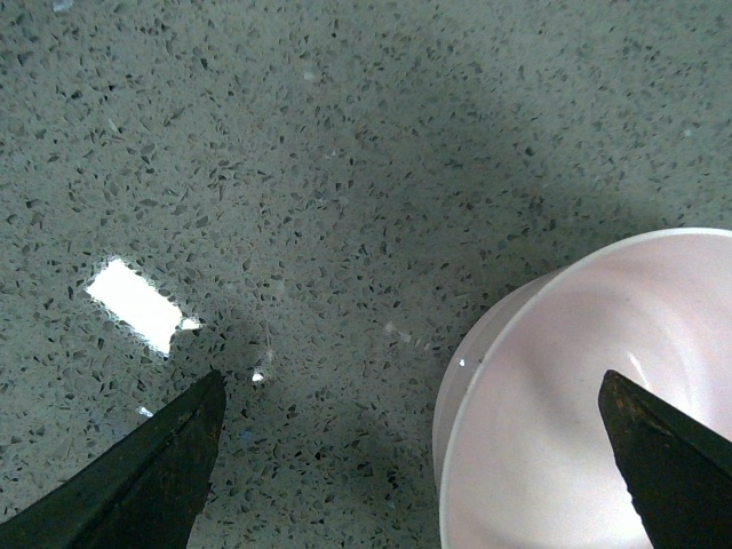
Query: What is the distance between the camera and the spot at pixel [633, 152]?
Result: About 14.7 cm
Query: How far off is the bowl located at [572, 400] from whoever took this picture?
Result: About 14.4 cm
Query: Estimate the camera's range to the spot at pixel [478, 514].
Result: About 13.7 cm
Query: how far away is the spot at pixel [637, 64] from the camera in this shot
Result: About 14.7 cm
